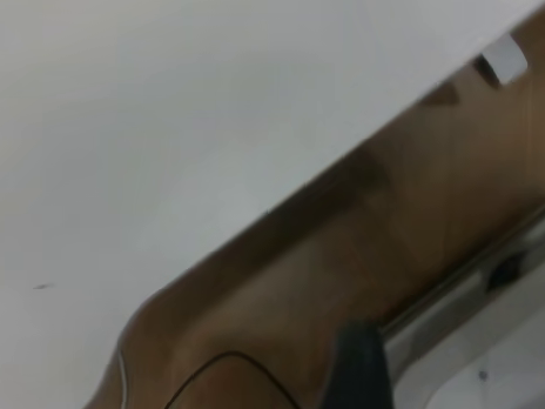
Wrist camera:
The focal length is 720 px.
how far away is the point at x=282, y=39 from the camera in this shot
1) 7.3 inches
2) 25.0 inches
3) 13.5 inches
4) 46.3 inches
3
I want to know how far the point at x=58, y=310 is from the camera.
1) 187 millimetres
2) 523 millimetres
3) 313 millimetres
3
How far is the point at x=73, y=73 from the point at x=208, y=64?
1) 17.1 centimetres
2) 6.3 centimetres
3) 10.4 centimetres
2
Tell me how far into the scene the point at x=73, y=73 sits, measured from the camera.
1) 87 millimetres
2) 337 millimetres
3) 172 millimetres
2
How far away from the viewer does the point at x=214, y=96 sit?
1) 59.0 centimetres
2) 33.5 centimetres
2
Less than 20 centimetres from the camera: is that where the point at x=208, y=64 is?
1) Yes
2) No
2
